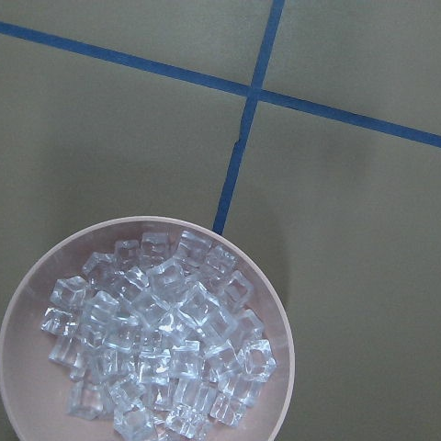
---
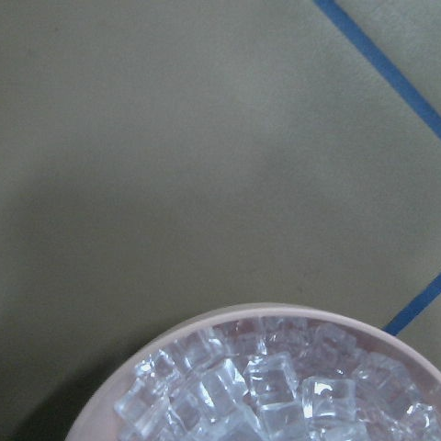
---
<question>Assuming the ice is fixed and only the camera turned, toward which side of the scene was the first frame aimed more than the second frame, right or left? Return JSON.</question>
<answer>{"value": "right"}</answer>
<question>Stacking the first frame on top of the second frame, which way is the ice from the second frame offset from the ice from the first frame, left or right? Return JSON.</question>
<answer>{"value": "right"}</answer>
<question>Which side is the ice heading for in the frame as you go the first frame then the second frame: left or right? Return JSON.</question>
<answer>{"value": "right"}</answer>
